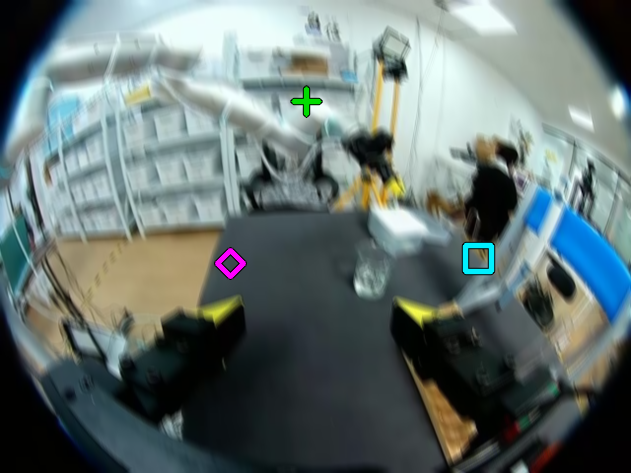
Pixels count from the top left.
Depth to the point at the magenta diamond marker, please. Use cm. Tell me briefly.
Close to 41.3 cm.

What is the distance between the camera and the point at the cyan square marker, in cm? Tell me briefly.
It's 45.4 cm away.

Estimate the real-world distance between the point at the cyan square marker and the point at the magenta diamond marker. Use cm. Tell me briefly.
Just about 63.8 cm.

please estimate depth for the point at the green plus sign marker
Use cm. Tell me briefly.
Its depth is about 46.6 cm.

